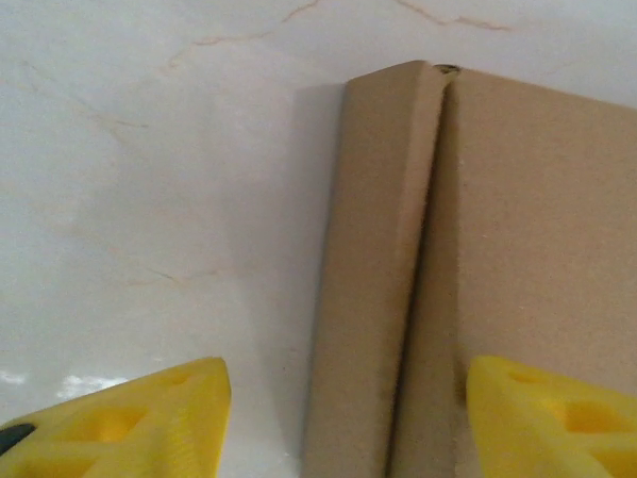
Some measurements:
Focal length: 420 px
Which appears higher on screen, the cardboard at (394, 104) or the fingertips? the cardboard at (394, 104)
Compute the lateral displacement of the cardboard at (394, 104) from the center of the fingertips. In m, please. 0.012 to the right
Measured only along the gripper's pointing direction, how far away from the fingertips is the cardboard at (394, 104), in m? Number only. 0.044
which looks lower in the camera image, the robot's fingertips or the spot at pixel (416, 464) the spot at pixel (416, 464)
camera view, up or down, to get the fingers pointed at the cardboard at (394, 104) up
